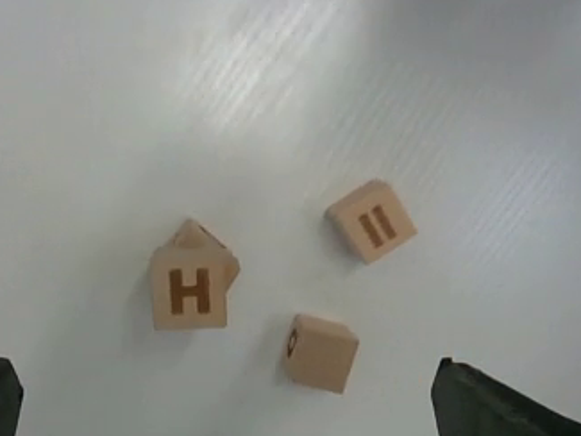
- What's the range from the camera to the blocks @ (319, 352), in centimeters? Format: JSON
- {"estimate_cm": 34.6}
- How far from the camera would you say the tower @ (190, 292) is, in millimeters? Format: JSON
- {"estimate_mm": 277}
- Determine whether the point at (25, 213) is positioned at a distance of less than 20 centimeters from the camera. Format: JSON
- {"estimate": false}
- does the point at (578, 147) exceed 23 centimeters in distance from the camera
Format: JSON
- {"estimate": true}
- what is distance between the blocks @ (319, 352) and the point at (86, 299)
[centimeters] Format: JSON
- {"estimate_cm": 12.4}
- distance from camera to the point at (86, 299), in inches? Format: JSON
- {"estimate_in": 14.1}
